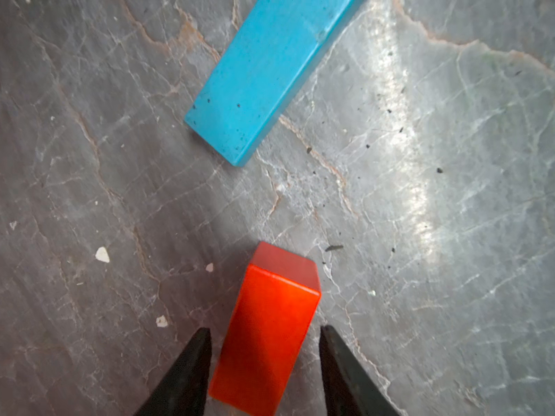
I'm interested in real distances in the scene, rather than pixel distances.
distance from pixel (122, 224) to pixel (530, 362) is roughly 20.7 cm
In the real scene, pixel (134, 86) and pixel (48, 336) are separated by 15.3 cm, point to point.
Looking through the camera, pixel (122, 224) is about 12.3 cm away.
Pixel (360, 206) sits 10.9 cm from the camera.
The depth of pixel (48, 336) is 14.0 cm.
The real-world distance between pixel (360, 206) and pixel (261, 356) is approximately 7.2 cm.
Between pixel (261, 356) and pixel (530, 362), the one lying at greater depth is pixel (530, 362).
